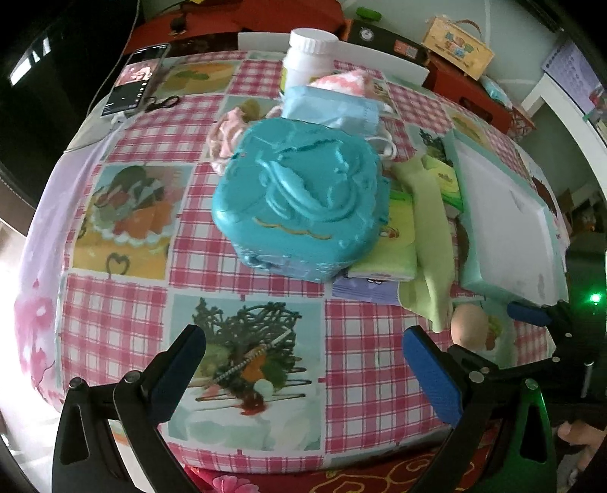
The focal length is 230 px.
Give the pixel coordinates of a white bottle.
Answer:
(309, 57)

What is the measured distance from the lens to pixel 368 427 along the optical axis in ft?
0.456

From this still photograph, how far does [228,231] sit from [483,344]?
9.37 inches

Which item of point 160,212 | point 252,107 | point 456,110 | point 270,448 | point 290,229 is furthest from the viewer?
point 456,110

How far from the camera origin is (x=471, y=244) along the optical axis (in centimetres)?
18.0

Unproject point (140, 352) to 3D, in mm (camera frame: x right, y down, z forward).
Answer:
(-125, 71, 138)

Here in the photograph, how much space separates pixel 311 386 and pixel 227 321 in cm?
7.7

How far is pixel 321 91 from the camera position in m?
0.149

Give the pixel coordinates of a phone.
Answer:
(134,82)

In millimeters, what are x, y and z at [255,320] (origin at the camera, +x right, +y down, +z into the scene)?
(-34, 43, 163)

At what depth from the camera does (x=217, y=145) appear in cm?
18.7

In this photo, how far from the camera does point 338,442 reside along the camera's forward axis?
13.3cm

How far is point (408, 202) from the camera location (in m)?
0.159

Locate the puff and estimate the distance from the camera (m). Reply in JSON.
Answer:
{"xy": [469, 325], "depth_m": 0.168}

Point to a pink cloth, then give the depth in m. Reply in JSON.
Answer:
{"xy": [224, 133], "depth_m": 0.180}

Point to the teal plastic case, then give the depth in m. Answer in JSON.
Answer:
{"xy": [303, 193], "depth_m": 0.097}

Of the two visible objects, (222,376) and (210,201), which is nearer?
(222,376)

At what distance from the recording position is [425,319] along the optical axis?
0.589ft

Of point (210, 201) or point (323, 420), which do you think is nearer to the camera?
point (323, 420)

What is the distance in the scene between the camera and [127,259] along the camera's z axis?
0.513ft

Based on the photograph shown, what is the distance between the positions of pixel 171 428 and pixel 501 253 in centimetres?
38.8

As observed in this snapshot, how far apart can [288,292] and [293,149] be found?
104mm
